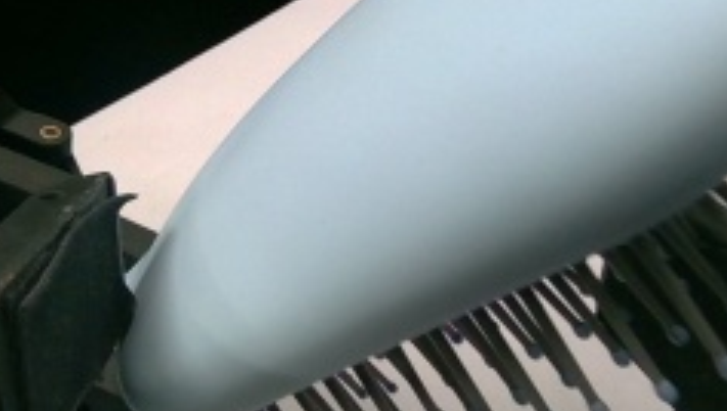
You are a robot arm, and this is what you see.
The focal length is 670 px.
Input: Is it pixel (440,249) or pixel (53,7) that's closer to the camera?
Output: pixel (440,249)
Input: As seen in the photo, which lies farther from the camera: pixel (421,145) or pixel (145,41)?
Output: pixel (145,41)
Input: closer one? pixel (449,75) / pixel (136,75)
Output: pixel (449,75)
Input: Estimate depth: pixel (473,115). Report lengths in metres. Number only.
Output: 0.074
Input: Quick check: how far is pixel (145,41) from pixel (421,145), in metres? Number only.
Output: 1.144
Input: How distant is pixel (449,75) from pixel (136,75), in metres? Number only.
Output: 1.142
